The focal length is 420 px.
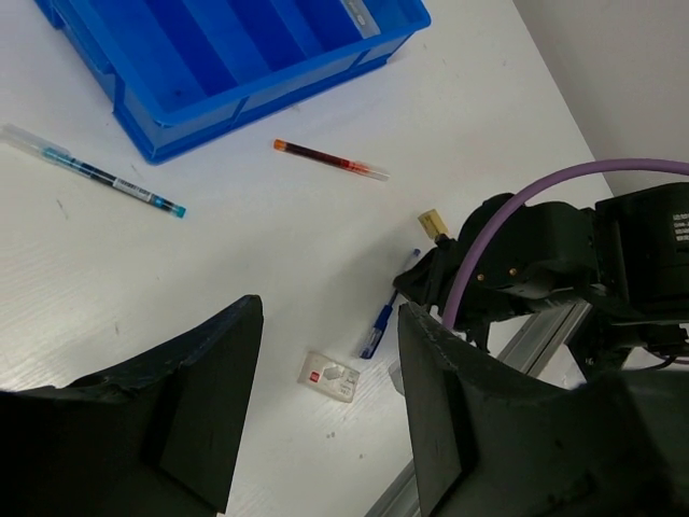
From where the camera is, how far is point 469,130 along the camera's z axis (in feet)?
1.99

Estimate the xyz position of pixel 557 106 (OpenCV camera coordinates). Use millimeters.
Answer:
(380, -279, 749)

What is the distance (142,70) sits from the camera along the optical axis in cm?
37.7

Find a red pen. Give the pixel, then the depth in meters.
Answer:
[328,161], 0.461 meters

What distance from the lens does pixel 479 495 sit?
0.07 meters

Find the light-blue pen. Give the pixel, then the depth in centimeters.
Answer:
(95, 173), 33.7 centimeters

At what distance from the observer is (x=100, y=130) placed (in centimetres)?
35.2

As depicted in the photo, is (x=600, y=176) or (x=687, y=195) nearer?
(x=687, y=195)

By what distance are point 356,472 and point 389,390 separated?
0.09m

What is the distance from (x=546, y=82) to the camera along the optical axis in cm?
74.7

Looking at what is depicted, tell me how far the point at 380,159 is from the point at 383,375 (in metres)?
0.25

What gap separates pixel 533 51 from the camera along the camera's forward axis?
2.453 feet

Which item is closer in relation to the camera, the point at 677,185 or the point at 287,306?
the point at 677,185

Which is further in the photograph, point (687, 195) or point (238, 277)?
point (238, 277)

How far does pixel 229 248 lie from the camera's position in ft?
1.27

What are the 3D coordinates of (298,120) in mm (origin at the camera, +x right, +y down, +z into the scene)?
(-50, -154, 458)

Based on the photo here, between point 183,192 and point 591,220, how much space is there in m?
0.32

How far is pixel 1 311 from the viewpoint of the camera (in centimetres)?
29.4

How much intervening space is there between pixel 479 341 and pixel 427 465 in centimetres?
29.2

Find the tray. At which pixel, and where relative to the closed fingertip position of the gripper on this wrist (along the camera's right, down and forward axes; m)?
(249,65), offset (-0.092, -0.220, 0.285)
